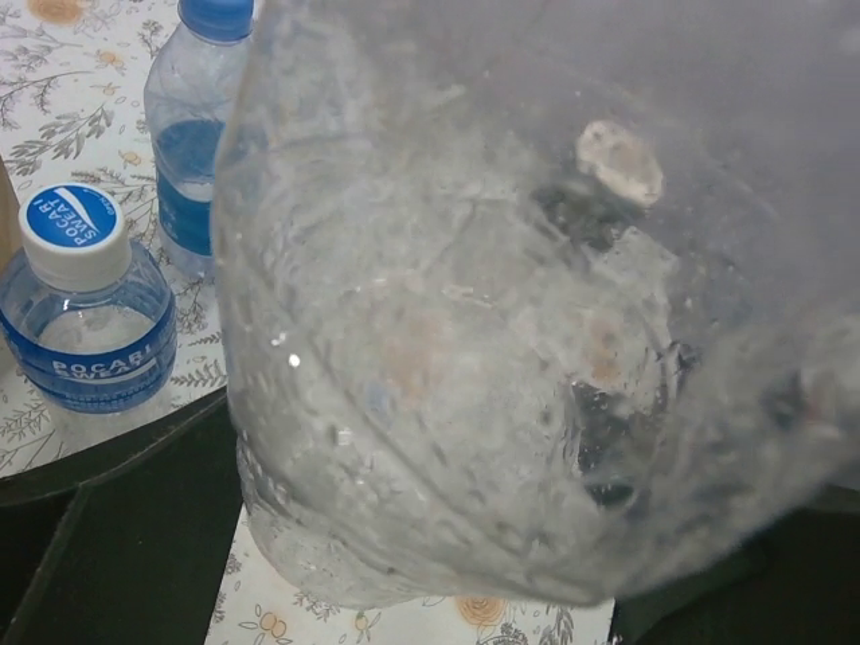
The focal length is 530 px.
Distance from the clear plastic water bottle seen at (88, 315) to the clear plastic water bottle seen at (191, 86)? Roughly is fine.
I get 14 cm.
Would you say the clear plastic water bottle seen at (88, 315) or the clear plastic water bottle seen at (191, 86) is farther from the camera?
The clear plastic water bottle seen at (191, 86).
